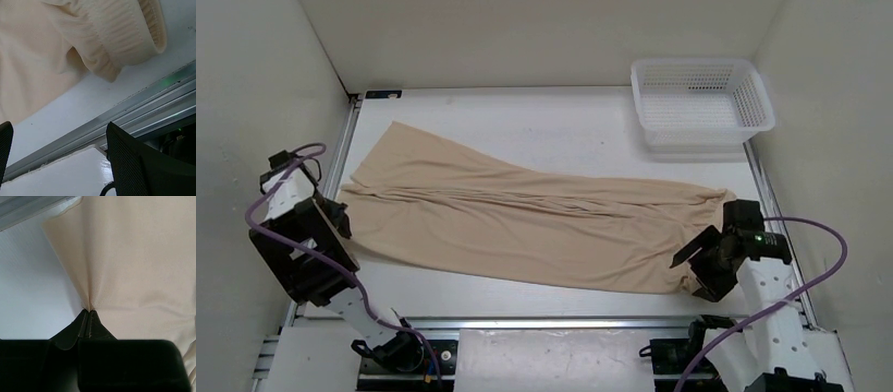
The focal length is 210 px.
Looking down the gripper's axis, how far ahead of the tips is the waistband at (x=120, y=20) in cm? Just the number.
3.4

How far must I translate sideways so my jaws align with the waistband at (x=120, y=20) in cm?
3.8 right

